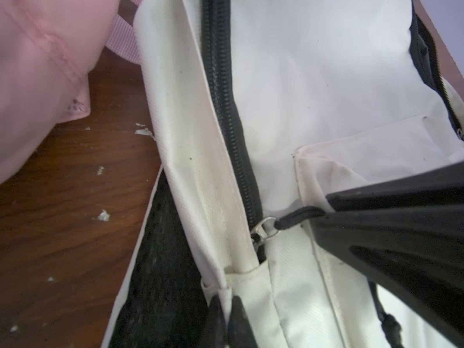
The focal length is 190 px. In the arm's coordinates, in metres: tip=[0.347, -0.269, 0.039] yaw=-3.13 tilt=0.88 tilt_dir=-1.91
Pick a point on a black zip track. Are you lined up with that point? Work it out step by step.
Black zip track: pixel (239, 154)
Going straight down, the gripper lands at: (221, 288)
Error right in the image ≈ 0.008 m
Error up in the image ≈ 0.066 m
Image right, in the arm's axes = (cos(yaw), sin(yaw)) = (cos(-3.13), sin(-3.13)) = (-1.000, -0.012)
Image up, in the arm's axes = (-sin(yaw), cos(yaw)) = (0.012, -1.000)
Move = error right * image right + error up * image up = 0.008 * (-1.000, -0.012) + 0.066 * (0.012, -1.000) = (-0.007, -0.066) m
New position = tip + move = (0.347, -0.269) + (-0.007, -0.066) = (0.340, -0.335) m
Distance to move = sqrt((-0.007)^2 + (-0.066)^2) = 0.066 m
Lined up (within 0.02 m)? 0.066 >= 0.02, so no
